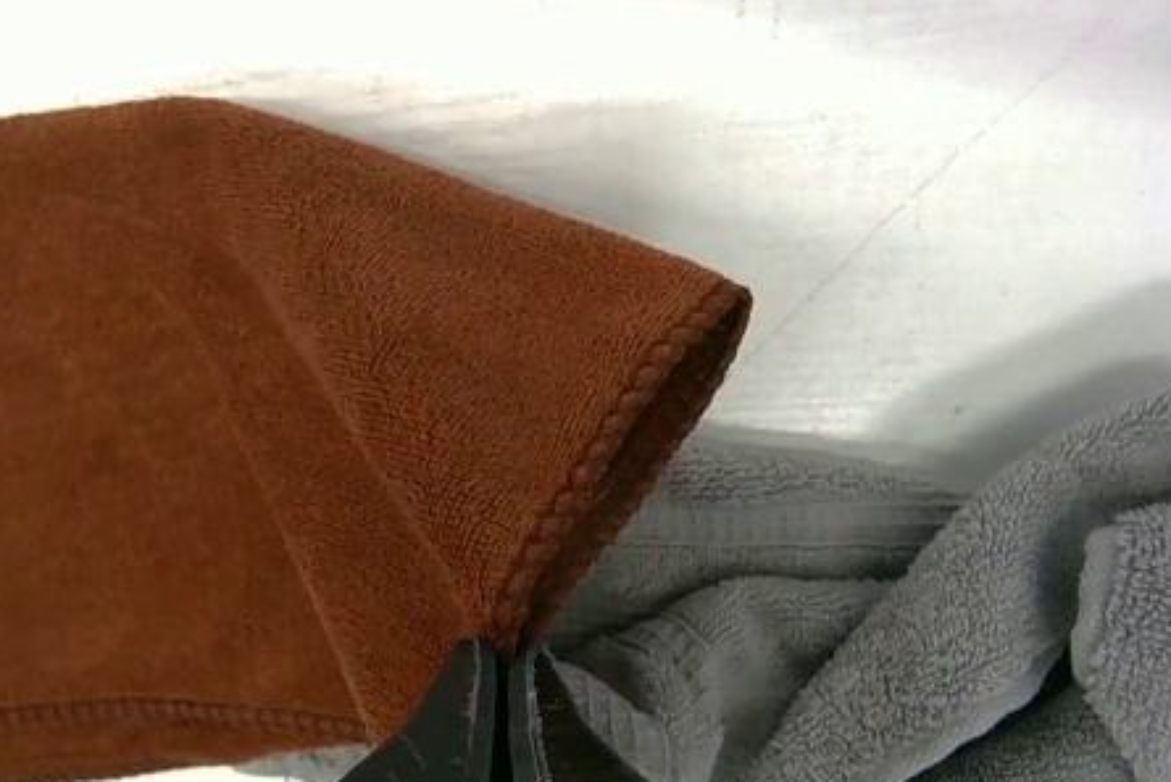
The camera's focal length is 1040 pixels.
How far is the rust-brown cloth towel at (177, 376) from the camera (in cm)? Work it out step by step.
True size ≈ 14.3 cm
Endpoints: (146, 105), (222, 761)
Size in the image = sqrt((222 - 146)^2 + (761 - 105)^2) = 660 px
Depth = focal length * true size / size in the image = 1040 * 14.3 / 660 = 22.5 cm
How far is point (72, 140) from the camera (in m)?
0.205
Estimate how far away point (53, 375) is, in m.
0.222
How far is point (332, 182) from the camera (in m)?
0.184
